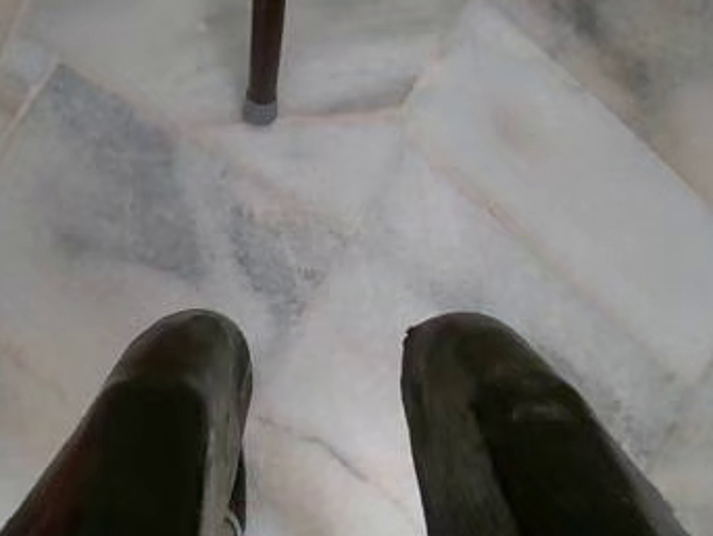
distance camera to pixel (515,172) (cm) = 69.6
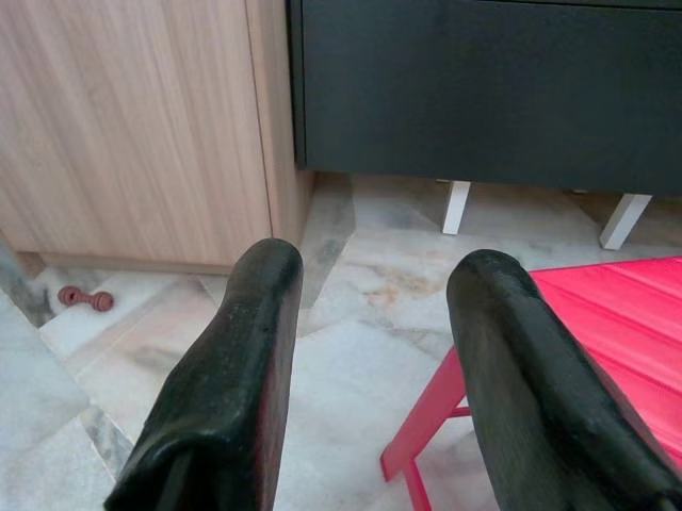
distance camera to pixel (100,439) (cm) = 70.6
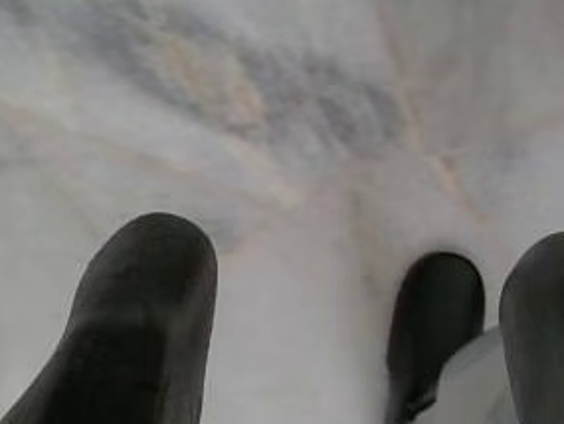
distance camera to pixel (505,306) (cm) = 10.7
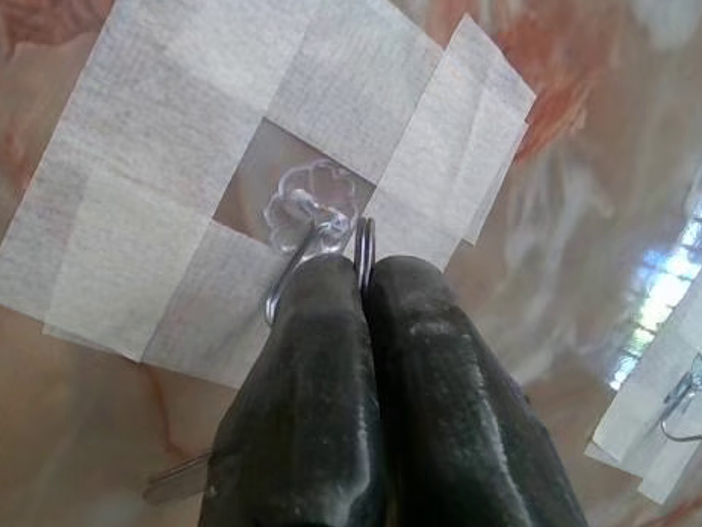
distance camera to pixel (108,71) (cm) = 9.9
